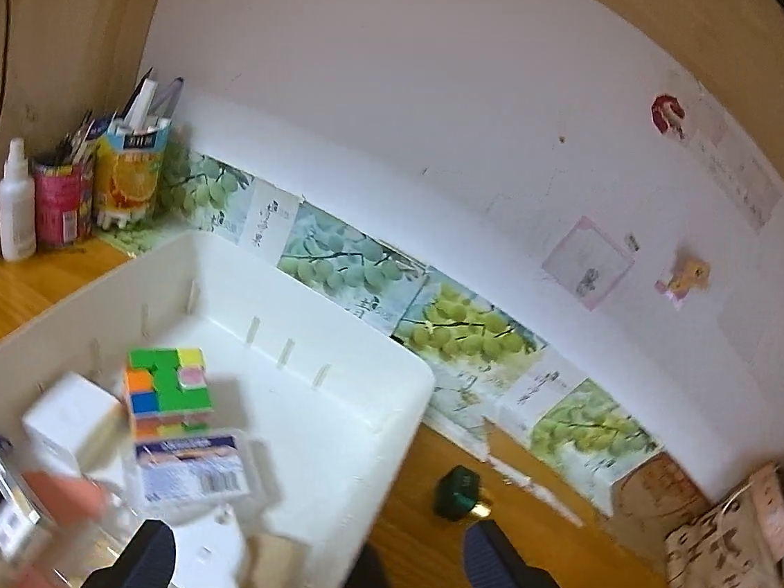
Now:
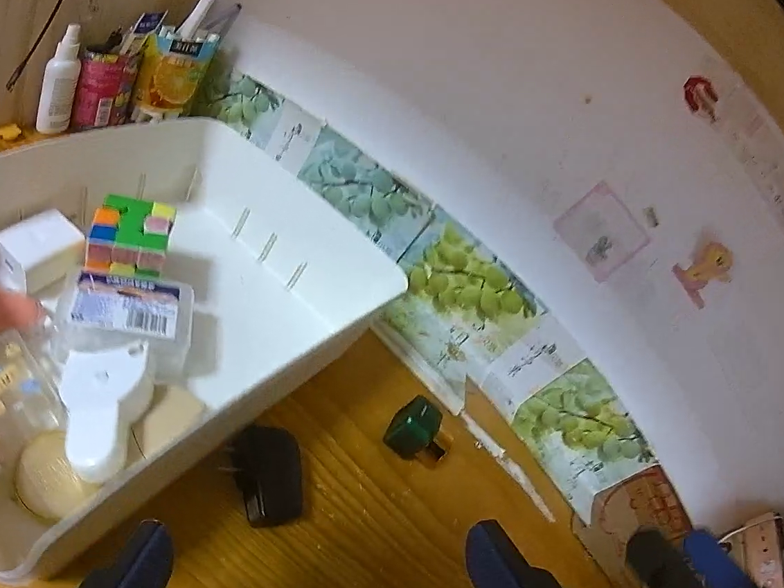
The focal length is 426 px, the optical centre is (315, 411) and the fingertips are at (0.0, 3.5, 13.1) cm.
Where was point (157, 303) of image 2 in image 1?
[219, 458]
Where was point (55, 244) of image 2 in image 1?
[92, 417]
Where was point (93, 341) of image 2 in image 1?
[176, 515]
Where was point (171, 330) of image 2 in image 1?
[243, 483]
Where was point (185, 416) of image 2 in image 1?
[284, 560]
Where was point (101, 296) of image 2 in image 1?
[165, 467]
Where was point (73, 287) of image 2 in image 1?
[133, 464]
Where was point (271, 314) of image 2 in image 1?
[312, 422]
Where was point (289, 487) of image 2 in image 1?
[377, 585]
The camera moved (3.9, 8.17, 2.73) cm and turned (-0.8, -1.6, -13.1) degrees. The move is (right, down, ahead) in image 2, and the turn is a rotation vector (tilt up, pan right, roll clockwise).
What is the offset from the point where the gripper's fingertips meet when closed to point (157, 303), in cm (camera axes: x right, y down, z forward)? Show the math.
Same point in image 1: (219, 458)
Lens distortion: too large to triangulate
Estimated depth ~ 25.0 cm
Right of the camera ~ -10.0 cm
Down from the camera ~ -6.9 cm
From the fingertips = (right, down, depth) - fingertips = (-10.0, -6.9, 25.0) - (0.0, 3.5, 13.1) = (-10.0, -10.4, 11.9) cm
Would the fingertips close on that exact spot? no
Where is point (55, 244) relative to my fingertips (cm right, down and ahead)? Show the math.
Same point in image 1: (92, 417)
Lens distortion: too large to triangulate
Estimated depth ~ 23.7 cm
Right of the camera ~ -18.0 cm
Down from the camera ~ -11.6 cm
From the fingertips = (right, down, depth) - fingertips = (-18.0, -11.6, 23.7) - (0.0, 3.5, 13.1) = (-18.0, -15.1, 10.6) cm
Would the fingertips close on that exact spot? no
